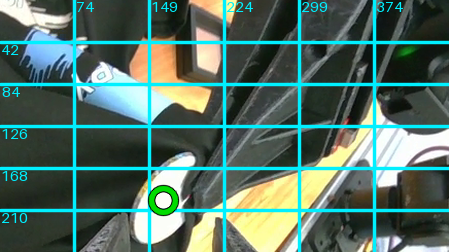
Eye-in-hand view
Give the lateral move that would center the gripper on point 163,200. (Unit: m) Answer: left by 0.003
